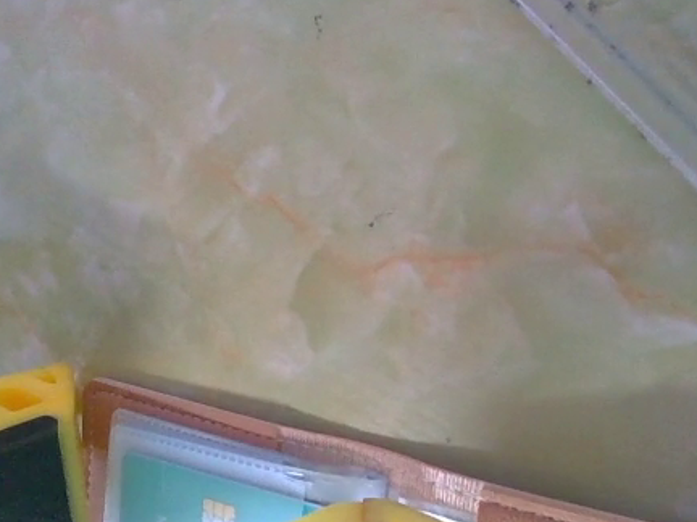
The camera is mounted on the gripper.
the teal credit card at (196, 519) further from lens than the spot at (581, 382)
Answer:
Yes.
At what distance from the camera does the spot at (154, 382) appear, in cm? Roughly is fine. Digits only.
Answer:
15
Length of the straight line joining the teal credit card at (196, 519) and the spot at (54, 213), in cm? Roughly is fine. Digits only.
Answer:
9
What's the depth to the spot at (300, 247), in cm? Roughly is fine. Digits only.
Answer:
13
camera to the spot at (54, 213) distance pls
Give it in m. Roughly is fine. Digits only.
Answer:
0.17
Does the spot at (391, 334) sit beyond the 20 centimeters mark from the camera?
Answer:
No.
